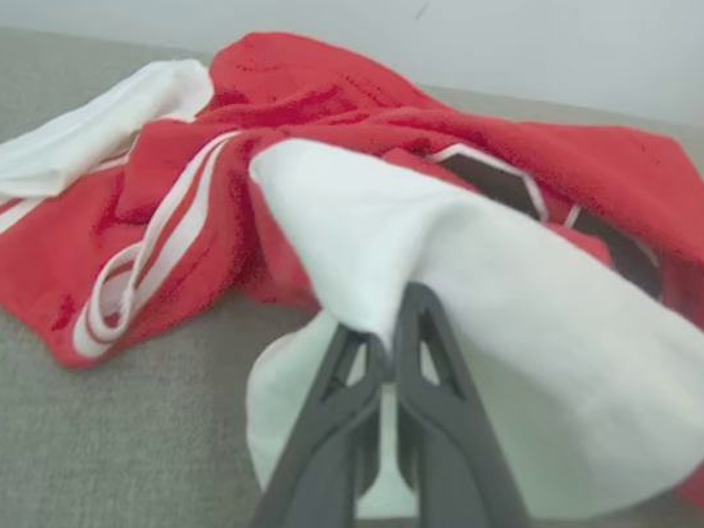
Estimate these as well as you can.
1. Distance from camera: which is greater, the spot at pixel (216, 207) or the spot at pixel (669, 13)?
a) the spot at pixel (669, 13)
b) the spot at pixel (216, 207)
a)
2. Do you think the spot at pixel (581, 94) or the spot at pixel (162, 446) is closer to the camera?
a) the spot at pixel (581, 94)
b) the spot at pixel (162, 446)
b)
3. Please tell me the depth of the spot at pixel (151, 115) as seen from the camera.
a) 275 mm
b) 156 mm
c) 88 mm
a)
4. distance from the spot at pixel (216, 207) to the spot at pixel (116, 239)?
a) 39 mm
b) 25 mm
a)
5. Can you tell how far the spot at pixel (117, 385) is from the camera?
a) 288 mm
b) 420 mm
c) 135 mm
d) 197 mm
d)
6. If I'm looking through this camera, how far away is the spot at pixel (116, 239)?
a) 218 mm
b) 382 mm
a)
